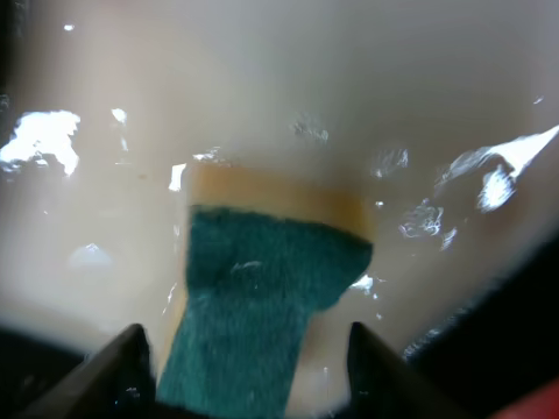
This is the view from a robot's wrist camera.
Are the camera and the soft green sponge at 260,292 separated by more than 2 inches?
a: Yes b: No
a

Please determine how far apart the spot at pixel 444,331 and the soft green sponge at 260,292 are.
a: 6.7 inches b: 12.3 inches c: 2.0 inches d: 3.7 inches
d

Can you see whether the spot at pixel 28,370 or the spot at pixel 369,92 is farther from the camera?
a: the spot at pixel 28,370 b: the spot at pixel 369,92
a

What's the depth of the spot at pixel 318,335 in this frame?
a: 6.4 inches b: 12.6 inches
a

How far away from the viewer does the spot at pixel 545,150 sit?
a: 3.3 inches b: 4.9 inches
b

